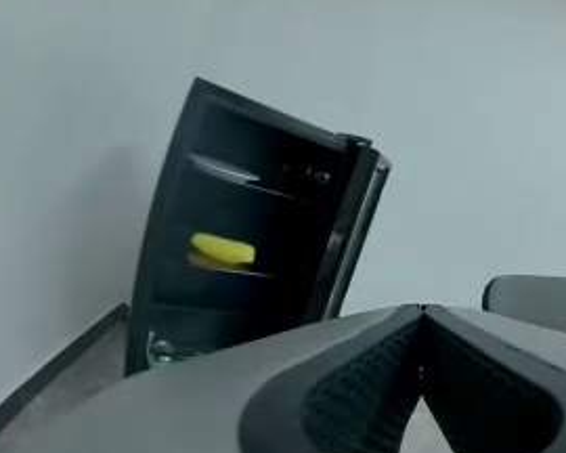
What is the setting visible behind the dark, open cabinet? A plain, pale wall
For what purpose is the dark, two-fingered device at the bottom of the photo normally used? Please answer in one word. Gripping
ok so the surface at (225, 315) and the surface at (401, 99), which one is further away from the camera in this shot surface at (401, 99)
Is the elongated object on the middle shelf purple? No, the elongated object on the middle shelf is yellow.
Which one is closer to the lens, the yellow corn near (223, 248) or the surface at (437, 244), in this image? yellow corn near (223, 248)
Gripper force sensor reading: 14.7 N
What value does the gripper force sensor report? 14.7 N
